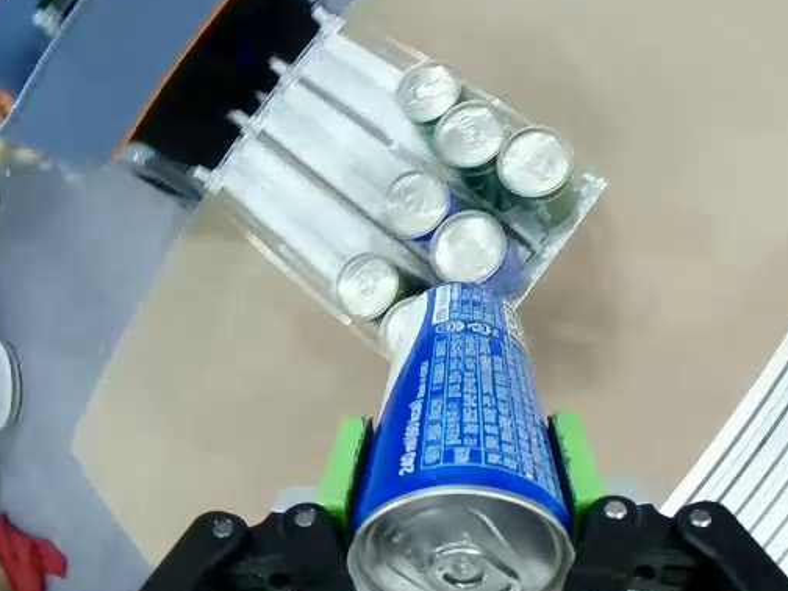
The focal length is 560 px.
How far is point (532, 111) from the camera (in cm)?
54.3
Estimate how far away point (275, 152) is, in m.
0.601
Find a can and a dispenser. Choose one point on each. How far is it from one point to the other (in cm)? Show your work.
Can: pixel (458, 429), depth: about 11.6 cm
Dispenser: pixel (297, 124), depth: about 59.9 cm
Gap across the image: about 26.9 cm
Depth gap = 59.9 - 11.6 = 48.3 cm
Total distance = sqrt(gap across the image^2 + depth gap^2) = sqrt(26.9^2 + 48.3^2) = 55.3 cm
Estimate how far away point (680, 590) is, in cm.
9.5
